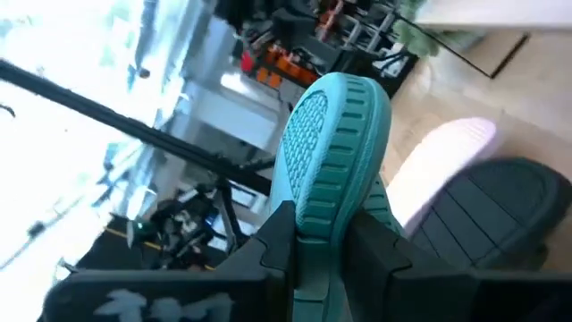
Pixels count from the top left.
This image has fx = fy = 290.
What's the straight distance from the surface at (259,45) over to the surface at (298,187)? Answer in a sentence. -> The direct distance between the surface at (259,45) and the surface at (298,187) works out to 47.5 centimetres.
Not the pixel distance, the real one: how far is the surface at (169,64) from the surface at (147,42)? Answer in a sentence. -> As the crow flies, the surface at (169,64) to the surface at (147,42) is 46.0 centimetres.
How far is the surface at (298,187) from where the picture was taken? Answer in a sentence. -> The z-distance from the camera to the surface at (298,187) is 10.5 centimetres.
